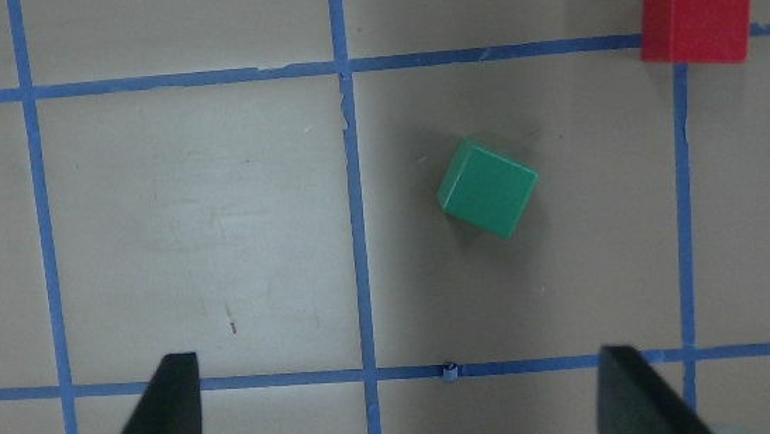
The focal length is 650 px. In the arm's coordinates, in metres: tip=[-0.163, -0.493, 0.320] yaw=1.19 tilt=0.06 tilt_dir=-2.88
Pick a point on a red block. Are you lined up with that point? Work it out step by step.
Red block: pixel (694, 24)
Spot straight below the gripper: (380, 179)
Error right in the image ≈ 0.202 m
Error up in the image ≈ 0.103 m
Image right, in the arm's axes = (cos(yaw), sin(yaw)) = (cos(1.19), sin(1.19)) = (0.372, 0.928)
Image up, in the arm's axes = (-sin(yaw), cos(yaw)) = (-0.928, 0.372)
Move = error right × image right + error up × image up = 0.202 × (0.372, 0.928) + 0.103 × (-0.928, 0.372) = (-0.020, 0.226) m
Target = tip + move = (-0.163, -0.493) + (-0.020, 0.226) = (-0.183, -0.267) m
Length of the move = √((-0.020)² + 0.226²) = 0.227 m
Lined up (within 0.02 m)? 0.227 ≥ 0.02, so no
